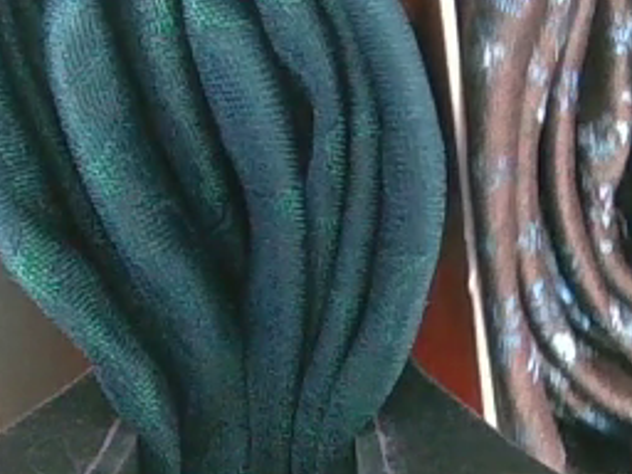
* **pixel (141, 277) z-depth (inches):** 3.6
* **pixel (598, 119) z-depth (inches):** 4.6
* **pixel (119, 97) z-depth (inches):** 3.4
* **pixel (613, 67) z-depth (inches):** 4.5
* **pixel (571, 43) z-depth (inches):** 4.1
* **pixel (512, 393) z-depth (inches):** 4.5
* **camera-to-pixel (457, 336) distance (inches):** 4.6
